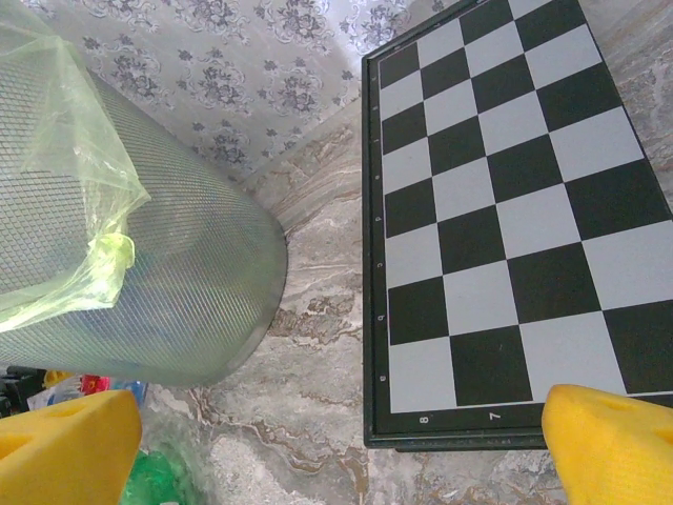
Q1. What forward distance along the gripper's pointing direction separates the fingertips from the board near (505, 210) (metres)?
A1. about 0.170 metres

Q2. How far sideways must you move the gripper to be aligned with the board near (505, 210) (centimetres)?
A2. right by 10.3 centimetres

